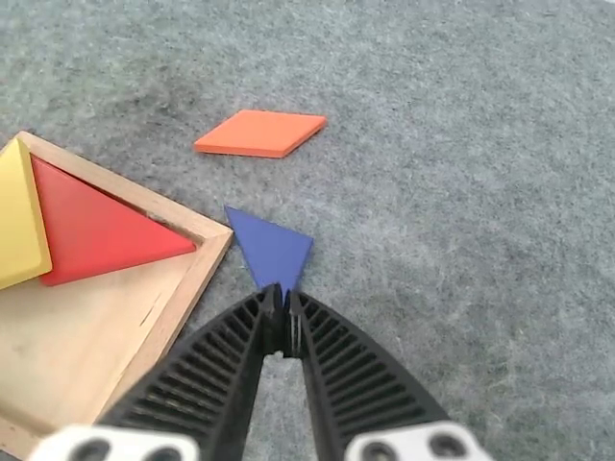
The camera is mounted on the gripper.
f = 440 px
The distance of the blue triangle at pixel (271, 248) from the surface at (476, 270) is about 11.0 cm.
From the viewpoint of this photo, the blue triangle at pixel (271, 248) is 21.4 cm away.
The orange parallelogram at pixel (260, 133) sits 24.3 cm from the camera.
